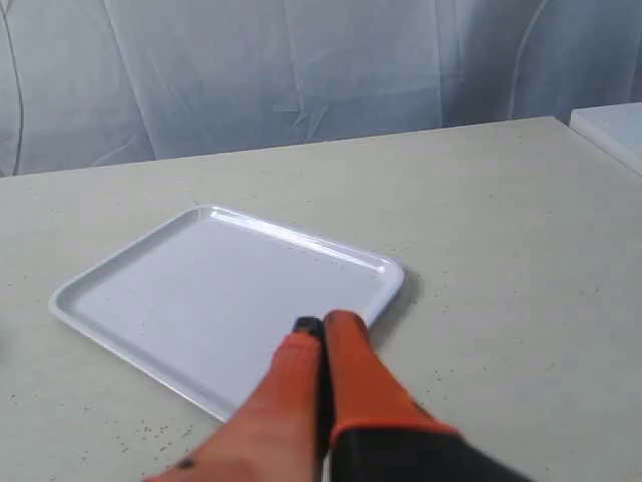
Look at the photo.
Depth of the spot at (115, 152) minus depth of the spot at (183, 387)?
0.487m
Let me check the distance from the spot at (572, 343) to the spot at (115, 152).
0.731m
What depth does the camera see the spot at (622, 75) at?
0.785m
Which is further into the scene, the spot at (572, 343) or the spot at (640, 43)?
The spot at (640, 43)
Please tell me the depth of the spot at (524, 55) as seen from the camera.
0.764m
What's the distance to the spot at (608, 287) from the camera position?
0.396m
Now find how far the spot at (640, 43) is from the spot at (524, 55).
0.176m
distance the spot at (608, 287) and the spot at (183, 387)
0.333m
